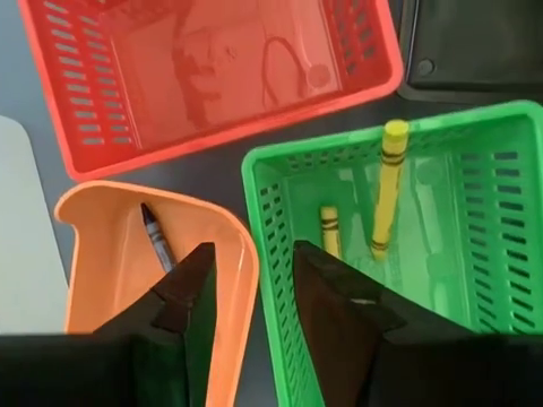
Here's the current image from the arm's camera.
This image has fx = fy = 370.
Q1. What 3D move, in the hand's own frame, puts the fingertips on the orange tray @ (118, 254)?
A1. 7.3 cm left, 5.6 cm down, 10.7 cm forward

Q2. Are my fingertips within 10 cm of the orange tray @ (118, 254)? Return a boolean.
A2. false

